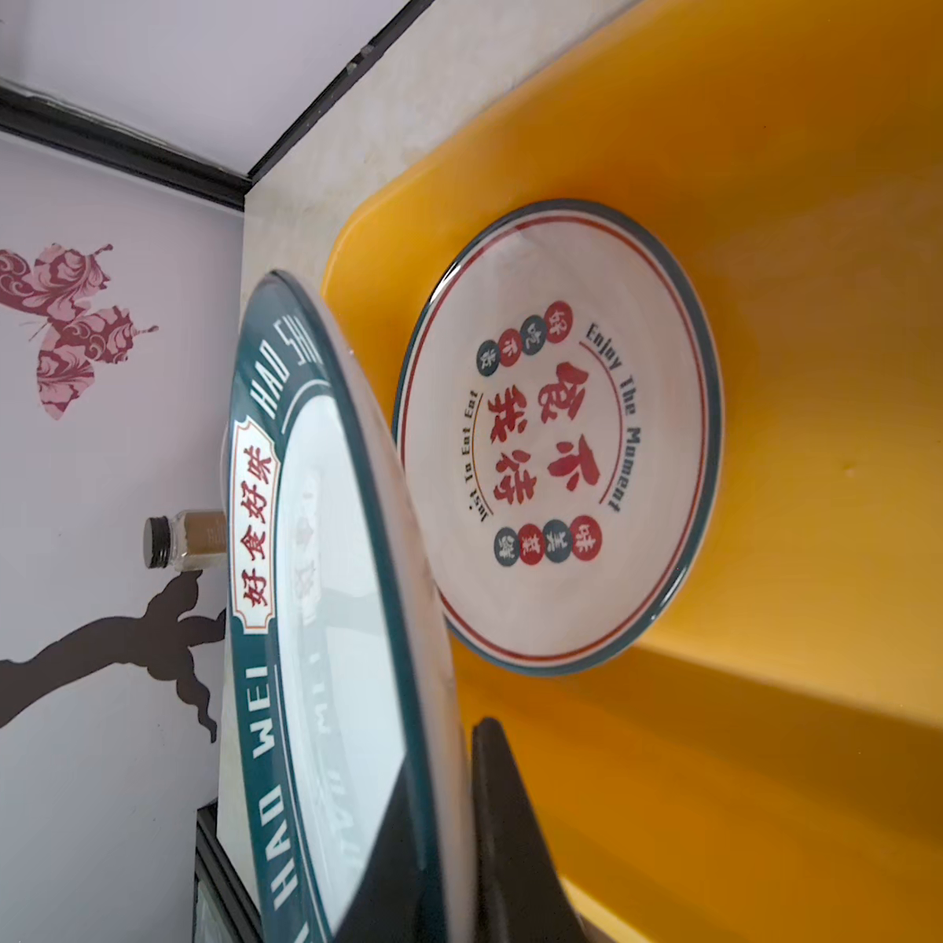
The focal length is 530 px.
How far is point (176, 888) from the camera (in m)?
0.646
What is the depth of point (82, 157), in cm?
57.5
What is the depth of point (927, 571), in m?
0.151
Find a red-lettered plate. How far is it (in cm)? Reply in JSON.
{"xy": [557, 442], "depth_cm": 24.1}
